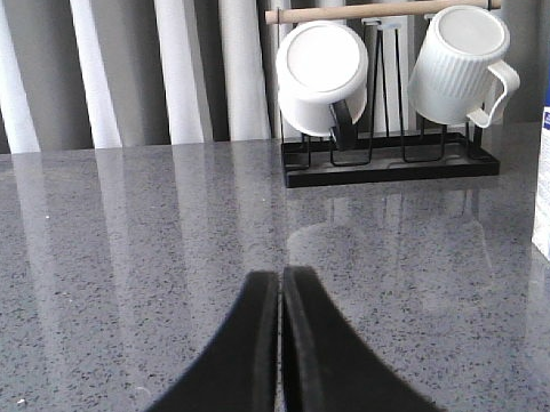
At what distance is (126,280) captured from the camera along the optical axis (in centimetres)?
42.6

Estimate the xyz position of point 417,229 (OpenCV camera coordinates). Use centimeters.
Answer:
(12.0, 2.0, 47.1)

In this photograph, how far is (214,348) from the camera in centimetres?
8.5

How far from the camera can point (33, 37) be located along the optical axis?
0.742 m

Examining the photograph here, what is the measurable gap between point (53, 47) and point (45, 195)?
0.256m

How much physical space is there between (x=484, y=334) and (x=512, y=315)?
3.0cm

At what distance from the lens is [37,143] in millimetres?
779

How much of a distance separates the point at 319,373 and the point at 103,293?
14.06 inches

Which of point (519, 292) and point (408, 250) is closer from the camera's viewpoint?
point (519, 292)

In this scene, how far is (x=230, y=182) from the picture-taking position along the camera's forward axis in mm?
618

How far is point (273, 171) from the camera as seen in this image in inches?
25.27

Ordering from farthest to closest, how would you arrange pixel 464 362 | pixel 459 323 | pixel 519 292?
pixel 519 292 → pixel 459 323 → pixel 464 362

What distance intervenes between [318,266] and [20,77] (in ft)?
1.741

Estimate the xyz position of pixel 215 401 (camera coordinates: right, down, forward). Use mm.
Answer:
(-7, 24, 72)

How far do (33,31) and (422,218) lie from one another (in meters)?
0.564

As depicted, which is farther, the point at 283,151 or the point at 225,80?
the point at 225,80

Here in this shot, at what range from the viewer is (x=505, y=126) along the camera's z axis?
0.760m

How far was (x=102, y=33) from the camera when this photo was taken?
721mm

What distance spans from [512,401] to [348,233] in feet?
0.689

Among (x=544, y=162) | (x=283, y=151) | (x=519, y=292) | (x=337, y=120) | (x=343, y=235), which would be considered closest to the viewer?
(x=519, y=292)

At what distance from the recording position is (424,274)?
40.1 centimetres

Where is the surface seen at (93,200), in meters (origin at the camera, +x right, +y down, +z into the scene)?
(-0.188, -0.006, 0.592)

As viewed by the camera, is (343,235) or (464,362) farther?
(343,235)
